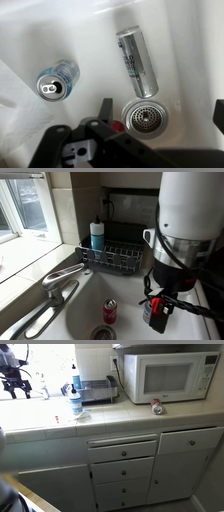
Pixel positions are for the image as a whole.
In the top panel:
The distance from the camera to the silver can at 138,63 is 40.2 cm.
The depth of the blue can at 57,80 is 35.3 cm.
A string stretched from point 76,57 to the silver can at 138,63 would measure 14.5 cm.
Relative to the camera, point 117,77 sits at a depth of 45.5 cm.
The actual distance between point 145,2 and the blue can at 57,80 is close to 23.6 cm.
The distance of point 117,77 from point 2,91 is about 24.1 cm.
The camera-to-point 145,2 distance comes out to 39.1 cm.
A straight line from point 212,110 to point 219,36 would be 11.6 cm long.
